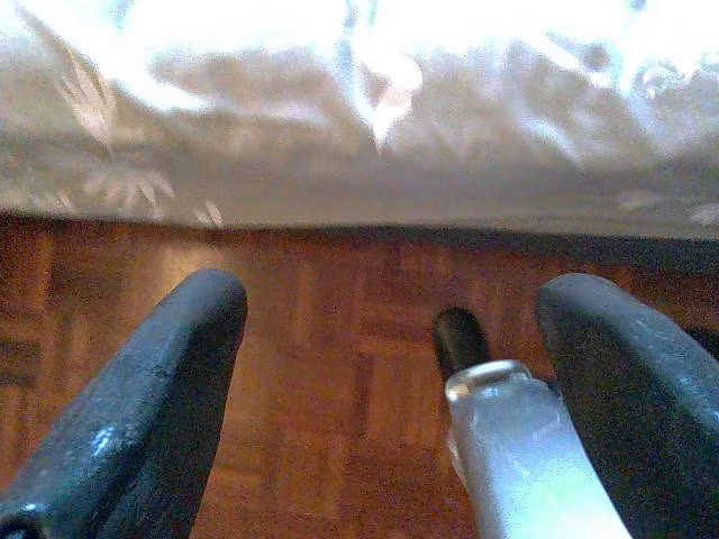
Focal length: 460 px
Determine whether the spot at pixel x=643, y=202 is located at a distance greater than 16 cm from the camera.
Yes
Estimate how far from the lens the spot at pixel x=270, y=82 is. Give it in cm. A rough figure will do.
26
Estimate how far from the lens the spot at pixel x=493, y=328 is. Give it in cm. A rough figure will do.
66
